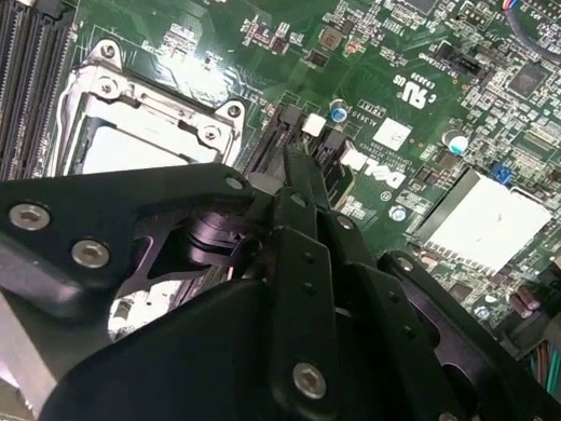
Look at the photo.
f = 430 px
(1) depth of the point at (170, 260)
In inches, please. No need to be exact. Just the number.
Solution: 4
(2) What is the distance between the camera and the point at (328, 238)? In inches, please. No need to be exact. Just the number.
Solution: 5
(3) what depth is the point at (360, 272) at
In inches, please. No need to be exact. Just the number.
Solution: 4
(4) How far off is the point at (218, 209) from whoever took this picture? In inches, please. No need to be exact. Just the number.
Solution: 4
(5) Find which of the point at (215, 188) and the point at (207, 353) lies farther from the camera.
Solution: point at (215, 188)
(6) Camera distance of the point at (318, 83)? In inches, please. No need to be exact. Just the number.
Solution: 7
